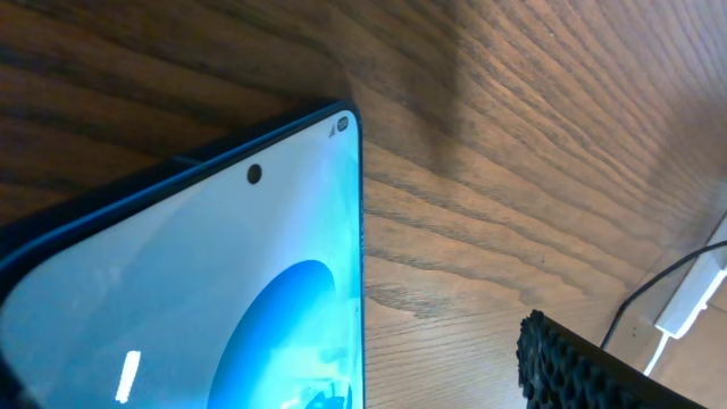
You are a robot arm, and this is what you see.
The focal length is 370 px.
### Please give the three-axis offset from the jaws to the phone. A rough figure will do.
Approximately 3cm left, 3cm up and 2cm back.

